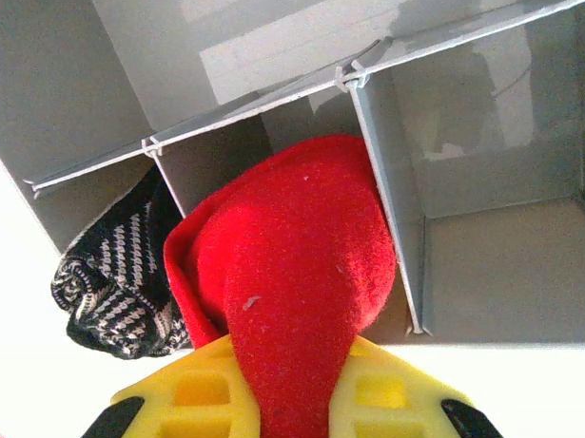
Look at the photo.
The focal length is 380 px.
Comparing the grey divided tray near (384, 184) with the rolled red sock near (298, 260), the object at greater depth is the grey divided tray.
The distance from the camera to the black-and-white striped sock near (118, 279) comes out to 12.3 cm.
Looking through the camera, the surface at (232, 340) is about 7.1 cm away.
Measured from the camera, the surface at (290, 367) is 6.2 cm away.
